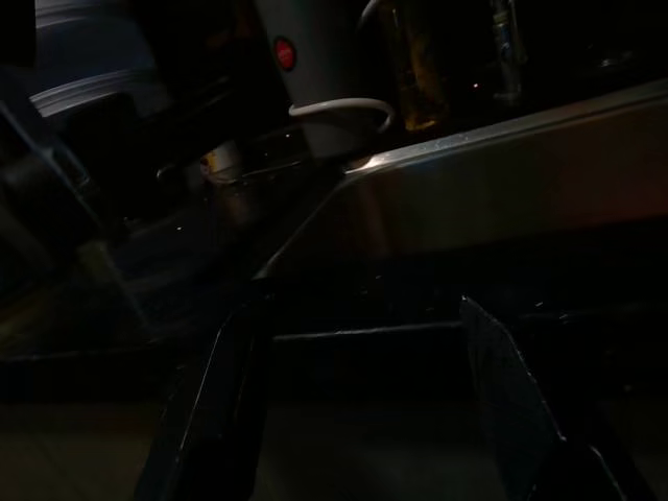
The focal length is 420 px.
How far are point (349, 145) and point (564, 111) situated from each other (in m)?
0.279

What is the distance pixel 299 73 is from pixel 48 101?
14.82 inches

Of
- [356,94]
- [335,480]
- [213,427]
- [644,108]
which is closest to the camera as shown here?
[213,427]

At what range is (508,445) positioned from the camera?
3.07 inches

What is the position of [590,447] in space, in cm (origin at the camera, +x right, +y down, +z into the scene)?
(3.9, 3.1, 6.4)

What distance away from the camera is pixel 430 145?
584 mm

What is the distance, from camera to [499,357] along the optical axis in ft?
0.279

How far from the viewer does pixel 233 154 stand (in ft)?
2.455

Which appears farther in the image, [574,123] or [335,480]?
[574,123]

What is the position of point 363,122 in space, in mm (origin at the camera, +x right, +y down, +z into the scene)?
(44, -170, 610)

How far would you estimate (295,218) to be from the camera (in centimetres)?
47.7

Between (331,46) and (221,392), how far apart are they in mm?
571

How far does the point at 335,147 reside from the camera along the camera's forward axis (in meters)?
0.623

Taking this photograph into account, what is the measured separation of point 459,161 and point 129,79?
0.517m

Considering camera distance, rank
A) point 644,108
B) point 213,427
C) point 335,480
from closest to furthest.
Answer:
point 213,427 → point 335,480 → point 644,108

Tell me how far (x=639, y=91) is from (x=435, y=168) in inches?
9.62

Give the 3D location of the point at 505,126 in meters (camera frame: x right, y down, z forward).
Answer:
(0.221, -0.147, 0.546)

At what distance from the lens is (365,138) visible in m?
0.621

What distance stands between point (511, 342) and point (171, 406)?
0.204 ft

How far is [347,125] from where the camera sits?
605 millimetres

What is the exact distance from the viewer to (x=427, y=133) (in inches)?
23.64

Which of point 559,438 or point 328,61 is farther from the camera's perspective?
point 328,61

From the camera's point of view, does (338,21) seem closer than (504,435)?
No
